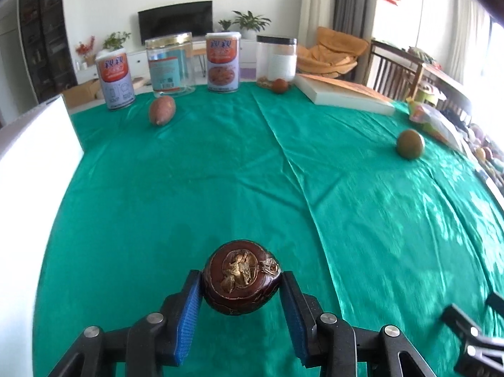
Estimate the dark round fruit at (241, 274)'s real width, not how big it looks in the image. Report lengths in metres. 0.037 m
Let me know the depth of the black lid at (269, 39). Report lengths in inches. 12.4 in
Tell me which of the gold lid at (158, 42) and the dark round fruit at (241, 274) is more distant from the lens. the gold lid
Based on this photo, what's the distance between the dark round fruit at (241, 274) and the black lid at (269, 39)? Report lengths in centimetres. 43.1 cm
